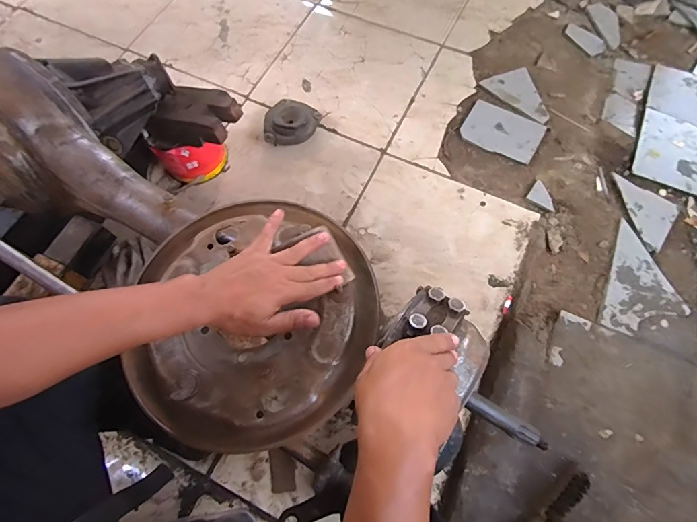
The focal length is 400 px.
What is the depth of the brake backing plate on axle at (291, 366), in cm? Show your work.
Opposite edges: (122, 355), (364, 355)
Physical span ≈ 29.0 cm
Span in the image = 364 − 122 = 242 px
Distance = focal length × physical span / span in the image = 400 × 29.0 / 242 = 47.9 cm
